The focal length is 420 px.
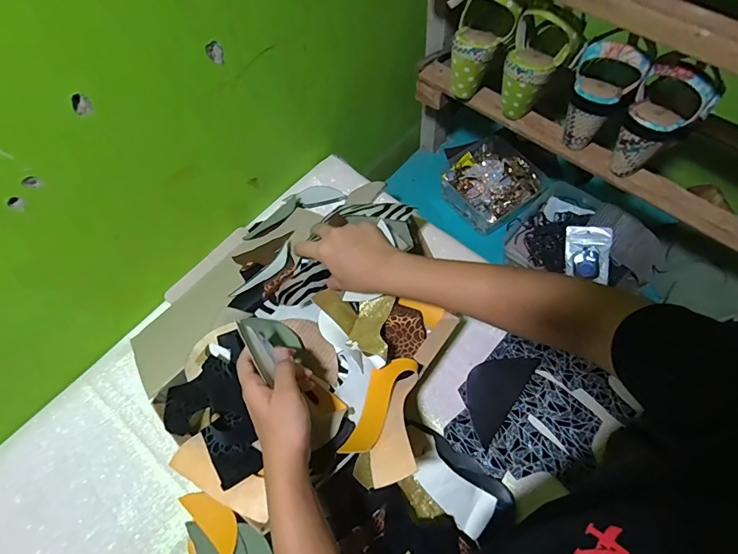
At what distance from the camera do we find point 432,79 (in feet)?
2.209

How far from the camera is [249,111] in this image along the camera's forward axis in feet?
1.843

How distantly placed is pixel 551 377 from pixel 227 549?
1.503 feet

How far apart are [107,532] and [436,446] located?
426mm

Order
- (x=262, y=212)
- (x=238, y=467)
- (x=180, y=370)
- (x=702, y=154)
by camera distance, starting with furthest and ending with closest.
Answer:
(x=702, y=154) > (x=262, y=212) > (x=180, y=370) > (x=238, y=467)

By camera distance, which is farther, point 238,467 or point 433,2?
point 433,2

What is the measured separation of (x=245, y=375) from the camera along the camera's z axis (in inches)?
15.88

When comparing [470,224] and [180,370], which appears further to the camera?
[470,224]

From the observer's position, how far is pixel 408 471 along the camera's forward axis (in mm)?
393

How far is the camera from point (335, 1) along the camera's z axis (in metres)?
0.572

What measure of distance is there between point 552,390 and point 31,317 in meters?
0.653

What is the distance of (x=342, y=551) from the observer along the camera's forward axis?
47.3cm

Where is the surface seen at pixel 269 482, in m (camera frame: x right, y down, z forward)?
(-0.083, 0.173, 0.351)

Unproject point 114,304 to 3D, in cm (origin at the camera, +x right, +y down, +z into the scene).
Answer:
(-34.7, 3.8, 58.0)

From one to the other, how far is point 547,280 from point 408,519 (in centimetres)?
31.3

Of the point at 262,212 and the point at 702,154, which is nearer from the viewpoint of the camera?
the point at 262,212

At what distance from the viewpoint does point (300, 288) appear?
0.477m

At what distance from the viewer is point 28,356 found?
0.531 meters

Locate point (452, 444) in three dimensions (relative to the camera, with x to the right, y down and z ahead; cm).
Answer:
(10.9, 21.8, 54.0)

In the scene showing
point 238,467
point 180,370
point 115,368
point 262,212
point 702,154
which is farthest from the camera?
point 702,154

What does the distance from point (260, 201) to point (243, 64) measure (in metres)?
0.230

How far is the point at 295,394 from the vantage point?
1.243ft

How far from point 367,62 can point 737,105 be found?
1.822 feet
